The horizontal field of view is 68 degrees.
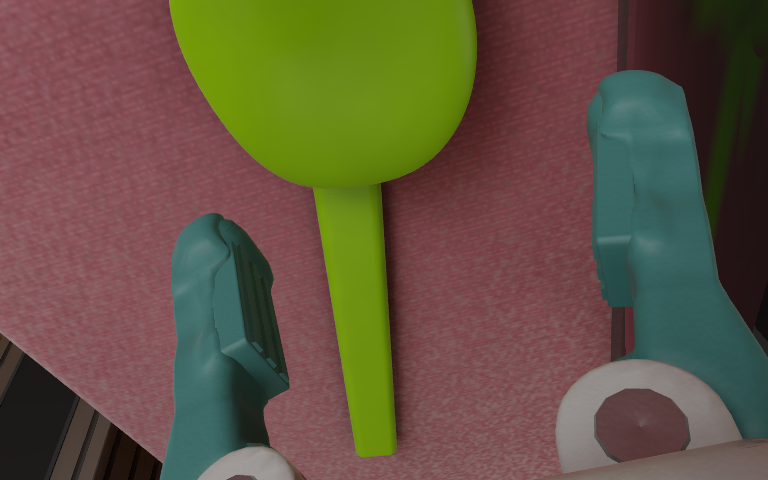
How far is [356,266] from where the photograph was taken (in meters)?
0.242

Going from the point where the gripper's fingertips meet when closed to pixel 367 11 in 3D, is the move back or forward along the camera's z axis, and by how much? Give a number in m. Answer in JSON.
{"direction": "forward", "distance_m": 0.024}

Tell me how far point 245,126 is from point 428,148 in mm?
56

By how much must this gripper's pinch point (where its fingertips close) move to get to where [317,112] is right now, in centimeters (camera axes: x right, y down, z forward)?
(-2.5, -2.6, 4.3)

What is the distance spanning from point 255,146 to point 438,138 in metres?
0.057

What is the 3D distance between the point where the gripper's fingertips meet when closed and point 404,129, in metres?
0.054

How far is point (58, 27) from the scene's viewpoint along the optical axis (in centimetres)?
17.9

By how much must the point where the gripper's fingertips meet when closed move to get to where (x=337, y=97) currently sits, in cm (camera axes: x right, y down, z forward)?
(-1.9, -2.9, 4.0)

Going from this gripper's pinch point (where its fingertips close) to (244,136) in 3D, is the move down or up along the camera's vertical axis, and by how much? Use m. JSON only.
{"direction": "up", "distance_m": 0.021}

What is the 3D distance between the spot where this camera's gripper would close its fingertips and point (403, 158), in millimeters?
60

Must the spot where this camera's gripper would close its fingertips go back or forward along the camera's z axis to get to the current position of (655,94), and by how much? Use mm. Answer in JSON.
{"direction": "back", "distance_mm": 27}

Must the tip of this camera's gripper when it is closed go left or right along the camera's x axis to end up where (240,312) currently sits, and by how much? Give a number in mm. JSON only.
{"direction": "left", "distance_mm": 31}

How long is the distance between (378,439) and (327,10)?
26.5 cm

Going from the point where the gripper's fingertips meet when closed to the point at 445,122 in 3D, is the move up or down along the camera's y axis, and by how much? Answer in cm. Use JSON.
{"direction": "up", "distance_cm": 2.4}

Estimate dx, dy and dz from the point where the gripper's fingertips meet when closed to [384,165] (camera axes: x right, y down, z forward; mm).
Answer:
(-6, -13, 60)

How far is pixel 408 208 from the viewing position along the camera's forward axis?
0.237 metres

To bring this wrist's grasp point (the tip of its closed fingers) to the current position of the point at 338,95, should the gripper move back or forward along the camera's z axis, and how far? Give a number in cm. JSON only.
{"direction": "forward", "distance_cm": 3.9}

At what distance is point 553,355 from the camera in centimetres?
31.4

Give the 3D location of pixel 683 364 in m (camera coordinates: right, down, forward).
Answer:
(0.035, 0.014, 0.066)

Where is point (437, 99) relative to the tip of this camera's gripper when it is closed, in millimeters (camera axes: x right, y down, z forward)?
(10, -29, 43)
